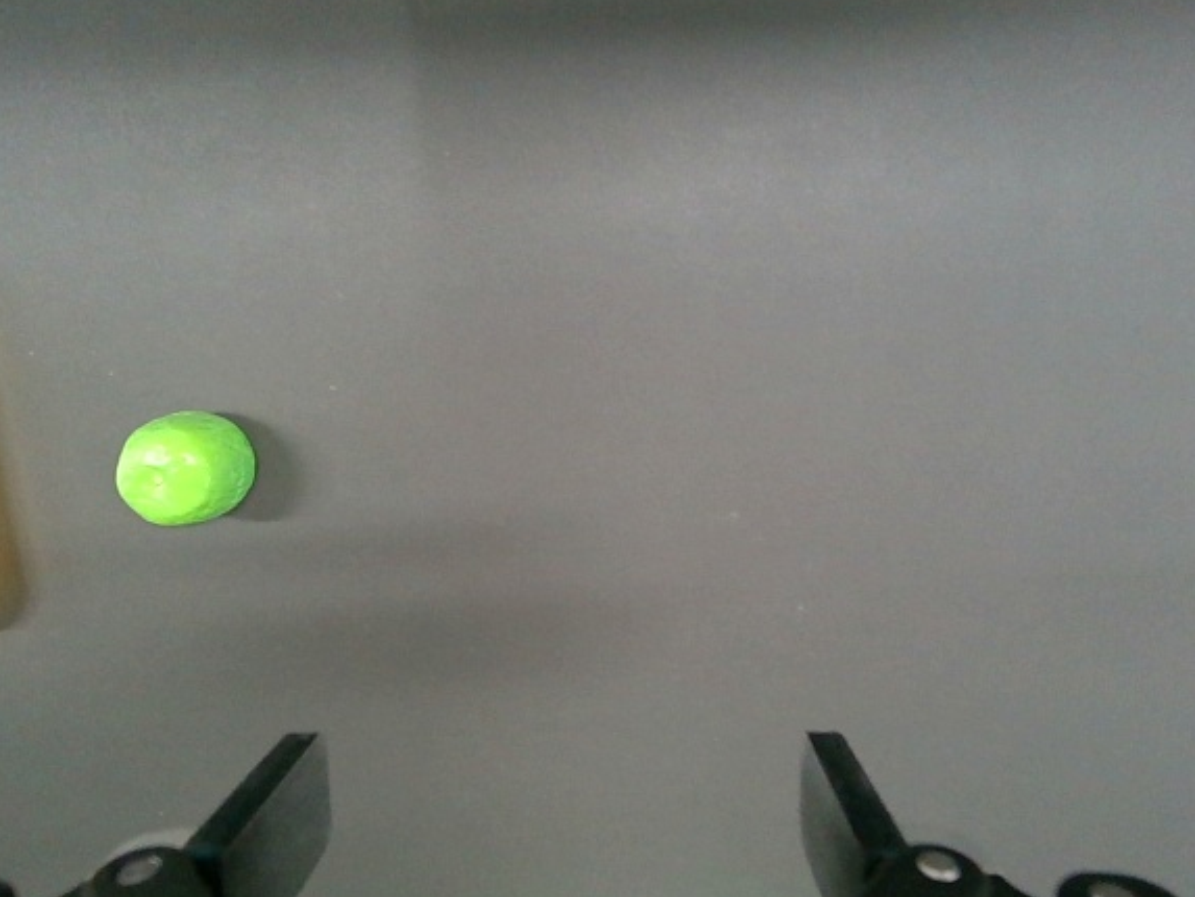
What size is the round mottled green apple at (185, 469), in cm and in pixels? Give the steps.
True size ≈ 7.4 cm
Edges: (185, 411), (185, 524)
Size in pixels = 524 − 411 = 113 px
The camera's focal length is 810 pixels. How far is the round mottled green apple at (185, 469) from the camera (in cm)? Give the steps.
Depth = focal length × true size / size in pixels = 810 × 7.4 / 113 = 53.0 cm
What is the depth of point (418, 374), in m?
0.55
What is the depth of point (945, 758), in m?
0.61
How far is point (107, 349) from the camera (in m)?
0.55
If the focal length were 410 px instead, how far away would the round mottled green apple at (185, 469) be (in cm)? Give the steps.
Depth = focal length × true size / size in pixels = 410 × 7.4 / 113 = 26.8 cm
